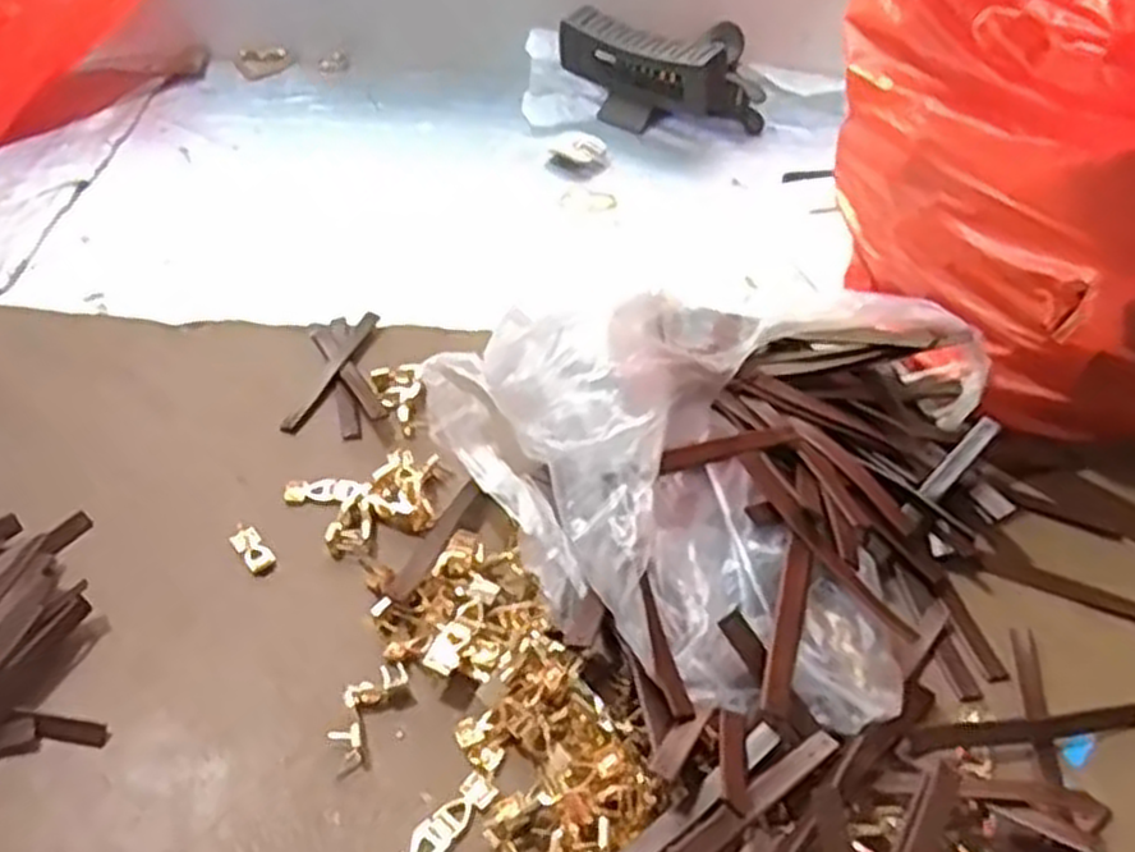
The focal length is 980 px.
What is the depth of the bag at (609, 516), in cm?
41.8
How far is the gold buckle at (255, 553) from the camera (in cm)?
46.2
